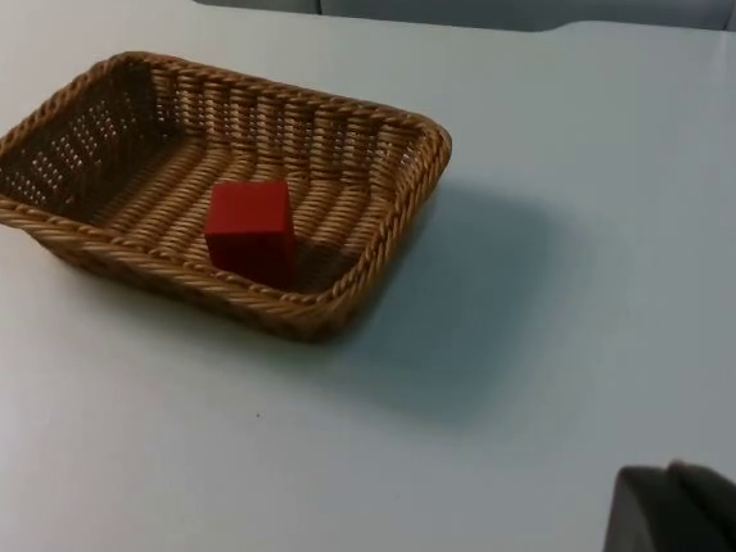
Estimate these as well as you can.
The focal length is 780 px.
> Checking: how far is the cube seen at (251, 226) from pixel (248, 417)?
Around 12.3cm
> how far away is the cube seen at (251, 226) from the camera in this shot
Around 50.7cm
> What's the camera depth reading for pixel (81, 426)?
Around 47.9cm
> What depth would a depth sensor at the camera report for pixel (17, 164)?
Around 56.1cm
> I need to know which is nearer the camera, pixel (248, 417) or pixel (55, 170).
Pixel (248, 417)
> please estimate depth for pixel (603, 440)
Around 44.6cm
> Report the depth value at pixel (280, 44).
Around 77.7cm
